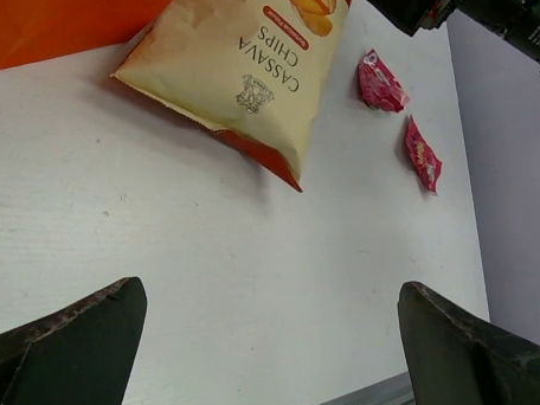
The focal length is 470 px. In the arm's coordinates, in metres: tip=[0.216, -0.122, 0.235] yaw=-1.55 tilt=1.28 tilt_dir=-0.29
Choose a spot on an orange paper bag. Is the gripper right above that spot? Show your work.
Orange paper bag: pixel (32, 5)
Going straight down, the gripper lands at: (32, 323)
Error right in the image ≈ -0.051 m
Error up in the image ≈ 0.161 m
Image right, in the arm's axes = (cos(yaw), sin(yaw)) = (cos(-1.55), sin(-1.55)) = (0.021, -1.000)
Image up, in the arm's axes = (-sin(yaw), cos(yaw)) = (1.000, 0.021)
Move = error right · image right + error up · image up = -0.051 · (0.021, -1.000) + 0.161 · (1.000, 0.021) = (0.160, 0.054) m
Goal = tip + move = (0.216, -0.122) + (0.160, 0.054) = (0.376, -0.068) m
Distance to move = √(0.160² + 0.054²) = 0.169 m
Lined up (within 0.02 m)? 0.169 ≥ 0.02, so no
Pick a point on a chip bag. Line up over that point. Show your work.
Chip bag: pixel (238, 55)
Going straight down, the gripper lands at: (32, 323)
Error right in the image ≈ 0.091 m
Error up in the image ≈ 0.204 m
Image right, in the arm's axes = (cos(yaw), sin(yaw)) = (cos(-1.55), sin(-1.55)) = (0.021, -1.000)
Image up, in the arm's axes = (-sin(yaw), cos(yaw)) = (1.000, 0.021)
Move = error right · image right + error up · image up = 0.091 · (0.021, -1.000) + 0.204 · (1.000, 0.021) = (0.206, -0.087) m
Goal = tip + move = (0.216, -0.122) + (0.206, -0.087) = (0.422, -0.209) m
Distance to move = √(0.206² + (-0.087)²) = 0.224 m
Lined up before the move (within 0.02 m)? 0.224 ≥ 0.02, so no
